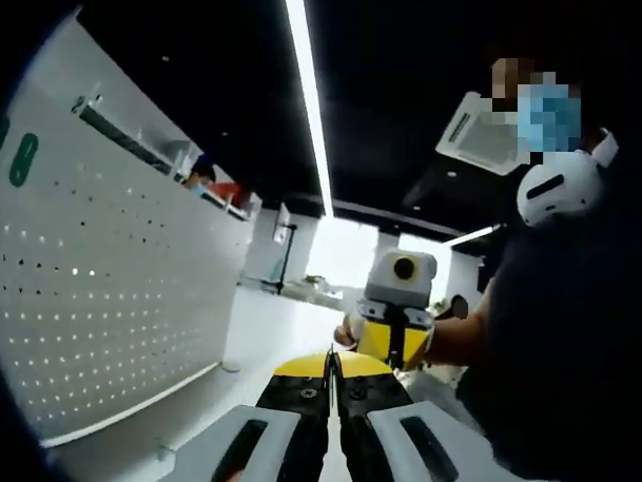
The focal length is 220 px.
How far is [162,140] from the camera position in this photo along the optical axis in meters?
2.24

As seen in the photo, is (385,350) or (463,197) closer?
(385,350)

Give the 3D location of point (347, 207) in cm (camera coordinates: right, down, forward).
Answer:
(60.6, -78.2, 512.7)

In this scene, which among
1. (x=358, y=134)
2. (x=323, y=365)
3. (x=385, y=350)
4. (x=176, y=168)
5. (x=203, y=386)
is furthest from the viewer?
(x=358, y=134)

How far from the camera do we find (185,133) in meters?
2.66

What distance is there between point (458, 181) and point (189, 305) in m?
3.63

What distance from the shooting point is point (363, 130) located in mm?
2543

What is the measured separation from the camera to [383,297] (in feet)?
0.78

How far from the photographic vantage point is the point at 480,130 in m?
1.65

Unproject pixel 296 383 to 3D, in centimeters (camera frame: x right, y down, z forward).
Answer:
(-1.0, 5.4, 7.2)

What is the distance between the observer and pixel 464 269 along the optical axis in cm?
505.1

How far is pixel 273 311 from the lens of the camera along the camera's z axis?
130.5cm

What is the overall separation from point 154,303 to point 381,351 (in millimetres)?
314

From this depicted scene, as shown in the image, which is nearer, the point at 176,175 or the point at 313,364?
the point at 313,364

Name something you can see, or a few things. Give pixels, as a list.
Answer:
- white tabletop [214,416]
- pegboard [103,294]

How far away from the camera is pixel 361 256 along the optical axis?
5400 millimetres

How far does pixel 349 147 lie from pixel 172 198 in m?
3.06

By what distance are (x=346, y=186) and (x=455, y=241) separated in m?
3.15
